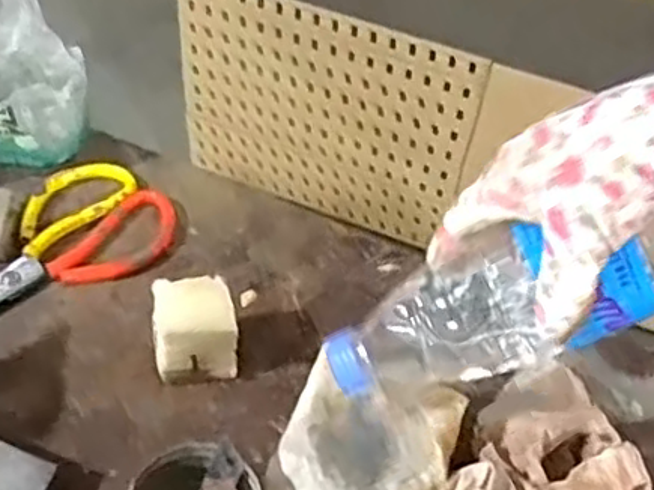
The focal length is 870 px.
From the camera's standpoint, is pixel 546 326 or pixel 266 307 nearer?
pixel 546 326

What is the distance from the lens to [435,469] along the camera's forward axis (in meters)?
0.47

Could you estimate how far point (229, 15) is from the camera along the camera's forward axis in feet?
4.45

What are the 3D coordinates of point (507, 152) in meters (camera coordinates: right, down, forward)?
(0.082, -0.041, 0.407)

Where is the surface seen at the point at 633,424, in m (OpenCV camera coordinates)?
(0.199, 0.118, 0.563)

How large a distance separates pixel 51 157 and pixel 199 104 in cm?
90.4

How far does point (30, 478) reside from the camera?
1.580ft

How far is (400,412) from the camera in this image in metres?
0.49

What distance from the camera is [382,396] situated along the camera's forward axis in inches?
19.34

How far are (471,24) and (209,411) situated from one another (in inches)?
47.21

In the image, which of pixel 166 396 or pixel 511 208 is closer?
pixel 511 208

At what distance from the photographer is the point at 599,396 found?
0.58 metres

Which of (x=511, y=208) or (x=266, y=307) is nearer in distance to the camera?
(x=511, y=208)

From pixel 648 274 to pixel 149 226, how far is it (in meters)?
0.36

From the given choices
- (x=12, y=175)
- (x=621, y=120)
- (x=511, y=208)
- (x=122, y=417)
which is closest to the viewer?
(x=621, y=120)

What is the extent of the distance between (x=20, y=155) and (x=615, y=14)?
1101 millimetres

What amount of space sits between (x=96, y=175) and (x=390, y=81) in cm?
76.0

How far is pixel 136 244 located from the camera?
62.3 centimetres

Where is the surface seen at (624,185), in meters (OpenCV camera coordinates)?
(0.120, -0.023, 0.363)

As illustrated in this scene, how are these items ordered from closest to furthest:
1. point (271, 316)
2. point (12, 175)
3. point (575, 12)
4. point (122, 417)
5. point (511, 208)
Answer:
1. point (511, 208)
2. point (122, 417)
3. point (271, 316)
4. point (12, 175)
5. point (575, 12)

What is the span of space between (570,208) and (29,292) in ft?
1.23

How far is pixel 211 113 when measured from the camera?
5.011ft

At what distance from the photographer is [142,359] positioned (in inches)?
22.20
